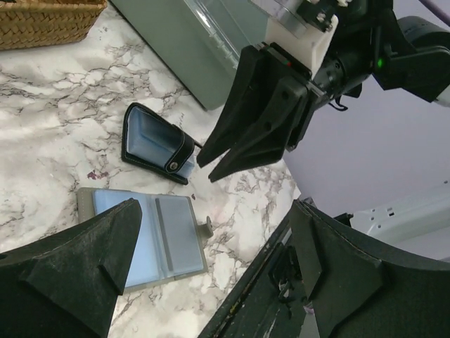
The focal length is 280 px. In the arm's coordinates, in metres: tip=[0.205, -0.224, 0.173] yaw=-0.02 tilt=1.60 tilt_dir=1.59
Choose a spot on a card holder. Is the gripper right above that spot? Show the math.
Card holder: at (155, 146)
Spot straight below the gripper: (69, 281)
Offset right in the picture ≈ 0.029 m
Offset up in the picture ≈ 0.169 m
Picture right, in the arm's axes = (cos(yaw), sin(yaw)) = (cos(-0.02), sin(-0.02)) = (1.000, -0.020)
Picture up, in the arm's axes = (-sin(yaw), cos(yaw)) = (0.020, 1.000)
Move = offset right × picture right + offset up × picture up = 0.029 × (1.000, -0.020) + 0.169 × (0.020, 1.000) = (0.032, 0.168) m
Goal = tip + move = (0.205, -0.224) + (0.032, 0.168) = (0.237, -0.056) m
Length of the move = √(0.032² + 0.168²) = 0.171 m
Lined up (within 0.02 m)? 0.171 ≥ 0.02, so no
